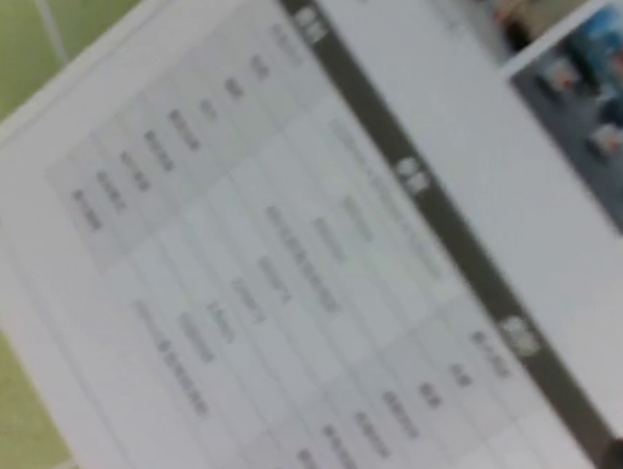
So how far away from us is the book at [334, 267] in this picture? Use a full sentence. -> The distance between the lens and the book at [334, 267] is 0.223 meters.
Find the depth of the surface at [354, 287]. Use a full sentence. -> The camera is separated from the surface at [354, 287] by 0.221 meters.
How far is the book at [334, 267] to the surface at [304, 240]? Use a full sentence. -> A straight line from the book at [334, 267] to the surface at [304, 240] would be 0.011 meters long.
what's the real distance the surface at [354, 287] to the surface at [519, 466]
Use a full sentence. -> The real-world distance between the surface at [354, 287] and the surface at [519, 466] is approximately 0.059 meters.
What's the z-distance of the surface at [112, 468] from the camera? Use a full sentence. -> Relative to the camera, the surface at [112, 468] sits at a depth of 0.235 meters.
distance from camera to the surface at [519, 466]? Use a full sentence. -> Relative to the camera, the surface at [519, 466] sits at a depth of 0.205 meters.
